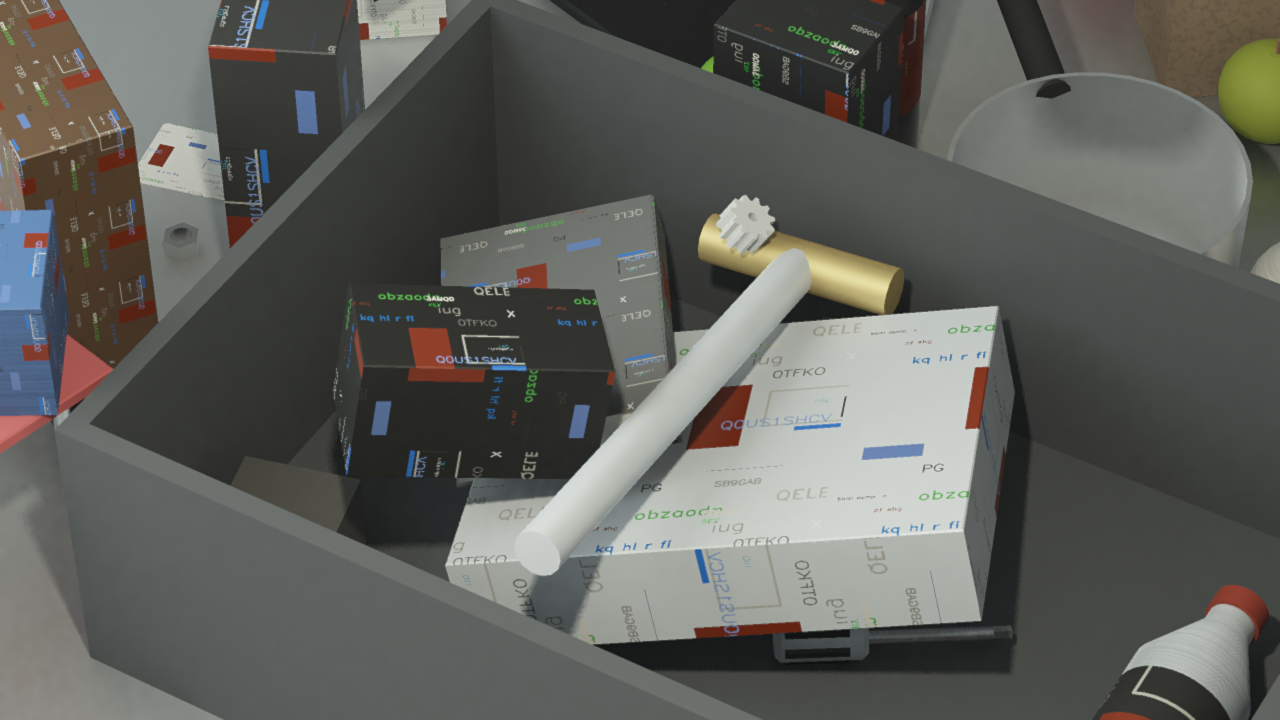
What depth would a depth sensor at the camera report for the screwdriver @ (861, 639)? A rough figure will do. Reply in plain English. Measured from the camera, the screwdriver @ (861, 639) is 202 cm away.
What distance is the box @ (786, 495) from the camera at? A rough figure will do. Reply in plain English. The camera's distance to the box @ (786, 495) comes out to 195 cm.
What's the distance to the hammer @ (703, 375) from the camera position? A rough figure will do. Reply in plain English. Seen from the camera, the hammer @ (703, 375) lies at a depth of 198 cm.
Find the depth of pixel (1018, 482). A rough figure will do. Reply in plain English. Seen from the camera, pixel (1018, 482) lies at a depth of 212 cm.
Where along the depth axis is pixel (1026, 452), counting from the camera? A rough figure will do. Reply in plain English. From the viewpoint of this photo, pixel (1026, 452) is 214 cm away.
Roughly how far is the box @ (786, 495) from the screwdriver @ (861, 639) in the actual scene? A rough figure will do. Reply in plain English. The vector from the box @ (786, 495) to the screwdriver @ (861, 639) has a length of 11 cm.
Estimate how far from the lens pixel (133, 150) is. A rough figure will do. Reply in plain English. The range from the camera to pixel (133, 150) is 204 cm.
